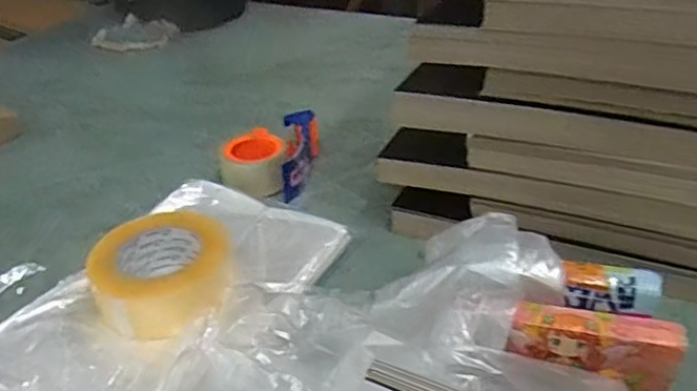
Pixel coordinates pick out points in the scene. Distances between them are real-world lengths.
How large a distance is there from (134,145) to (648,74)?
0.730 metres

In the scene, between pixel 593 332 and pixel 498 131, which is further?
pixel 498 131

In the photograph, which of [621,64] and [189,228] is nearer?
[621,64]

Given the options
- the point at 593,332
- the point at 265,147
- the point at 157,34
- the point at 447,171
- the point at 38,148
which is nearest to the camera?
the point at 593,332

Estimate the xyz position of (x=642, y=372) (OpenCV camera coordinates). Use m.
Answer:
(0.205, 0.123, 0.433)

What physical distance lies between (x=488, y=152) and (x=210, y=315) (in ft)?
1.041

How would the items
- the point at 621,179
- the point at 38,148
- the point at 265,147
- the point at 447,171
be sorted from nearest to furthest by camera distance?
the point at 621,179, the point at 447,171, the point at 265,147, the point at 38,148

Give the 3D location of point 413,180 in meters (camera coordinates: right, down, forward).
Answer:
(0.072, -0.017, 0.686)

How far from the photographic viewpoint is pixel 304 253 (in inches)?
26.09

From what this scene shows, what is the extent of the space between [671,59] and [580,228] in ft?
0.609

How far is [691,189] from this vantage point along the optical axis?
58.2 cm

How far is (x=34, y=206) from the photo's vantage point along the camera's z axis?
30.82 inches

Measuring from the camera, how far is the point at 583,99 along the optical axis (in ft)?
1.926

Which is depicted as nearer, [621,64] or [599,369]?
[599,369]

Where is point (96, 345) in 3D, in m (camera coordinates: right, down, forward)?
(-0.227, 0.134, 0.548)

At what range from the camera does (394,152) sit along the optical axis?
2.253ft

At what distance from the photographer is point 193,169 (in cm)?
90.4

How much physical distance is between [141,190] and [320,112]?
1.161ft

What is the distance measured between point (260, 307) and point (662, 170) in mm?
395

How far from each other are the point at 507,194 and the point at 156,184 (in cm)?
48.3

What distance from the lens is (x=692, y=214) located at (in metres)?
0.589

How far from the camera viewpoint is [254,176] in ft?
2.531

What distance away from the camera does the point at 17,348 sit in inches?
21.24
